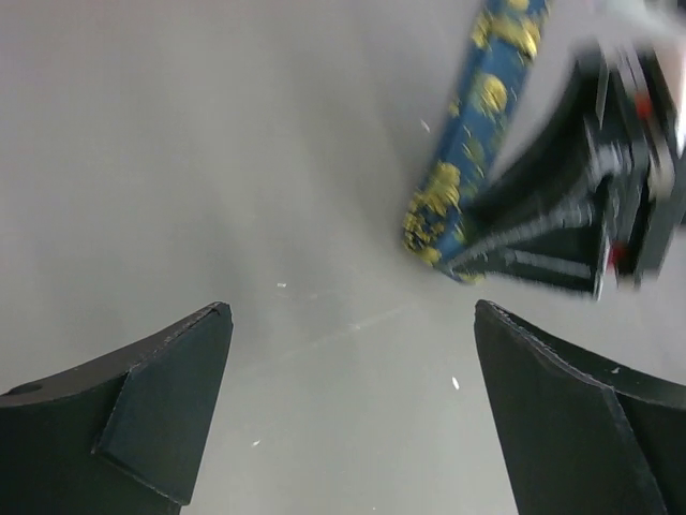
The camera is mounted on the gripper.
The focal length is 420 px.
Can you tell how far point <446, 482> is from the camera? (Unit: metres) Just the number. 0.290
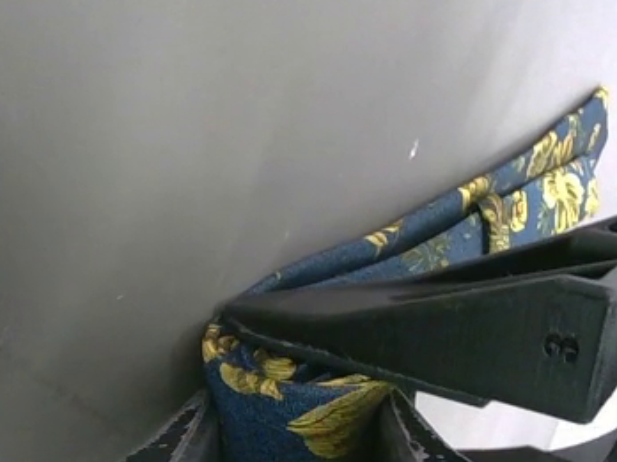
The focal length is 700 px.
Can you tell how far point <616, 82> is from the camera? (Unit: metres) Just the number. 0.470
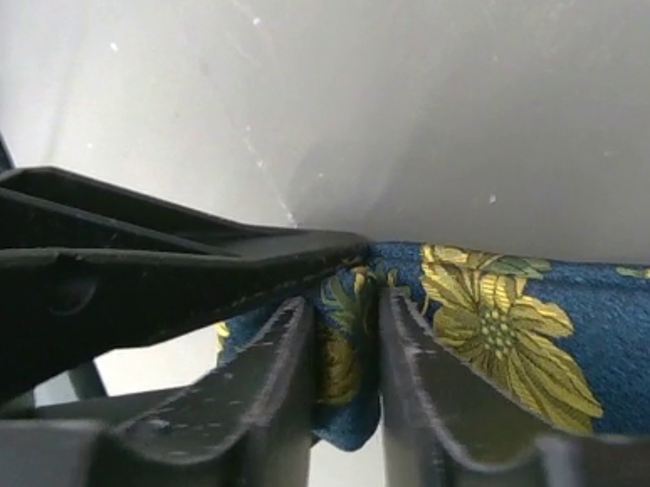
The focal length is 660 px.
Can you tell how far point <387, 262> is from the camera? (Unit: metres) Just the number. 0.147
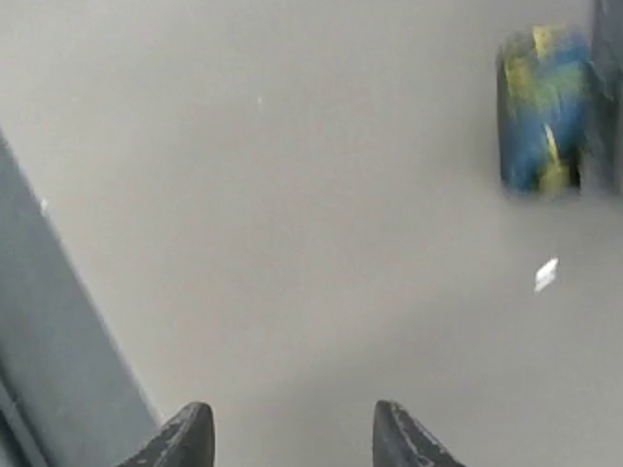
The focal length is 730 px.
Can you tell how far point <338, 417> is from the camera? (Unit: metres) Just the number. 0.201
